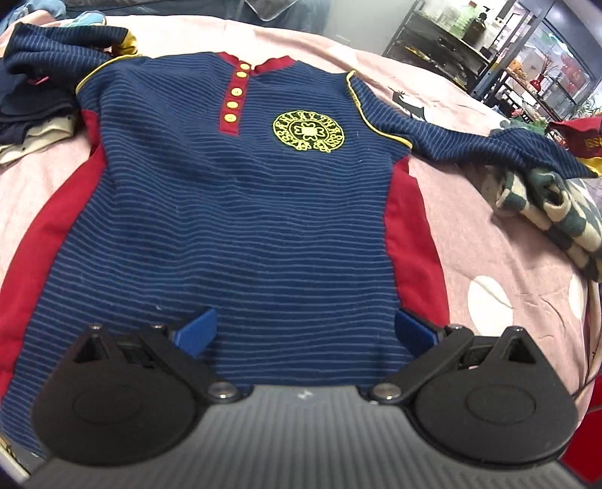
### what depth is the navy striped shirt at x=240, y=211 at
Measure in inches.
The navy striped shirt at x=240, y=211 appears at a camera distance of 8.4 inches.

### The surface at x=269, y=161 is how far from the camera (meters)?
Seen from the camera, the surface at x=269, y=161 lies at a depth of 0.243 meters.

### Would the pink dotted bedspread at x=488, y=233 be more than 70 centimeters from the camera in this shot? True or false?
false

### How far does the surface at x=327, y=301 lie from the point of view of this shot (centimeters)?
In this image, the depth of the surface at x=327, y=301 is roughly 19.0 centimeters.

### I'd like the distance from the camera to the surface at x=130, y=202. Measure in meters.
In this image, the depth of the surface at x=130, y=202 is roughly 0.179 meters.

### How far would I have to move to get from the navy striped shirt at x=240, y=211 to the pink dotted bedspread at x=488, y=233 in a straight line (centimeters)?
The distance separating the navy striped shirt at x=240, y=211 and the pink dotted bedspread at x=488, y=233 is roughly 27.4 centimeters.

